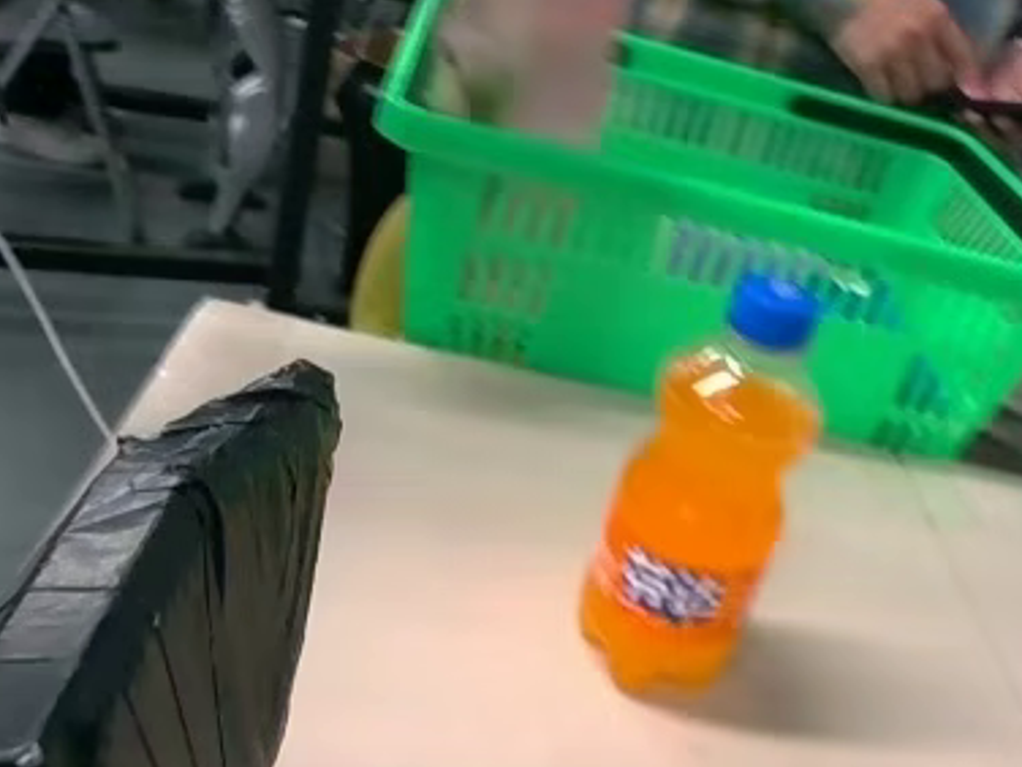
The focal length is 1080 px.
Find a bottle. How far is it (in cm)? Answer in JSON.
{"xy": [694, 526], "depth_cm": 36.7}
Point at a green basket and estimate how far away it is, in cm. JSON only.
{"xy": [574, 262], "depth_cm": 56.2}
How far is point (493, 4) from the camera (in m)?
0.508
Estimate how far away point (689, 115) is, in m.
0.783
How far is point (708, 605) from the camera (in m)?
0.379
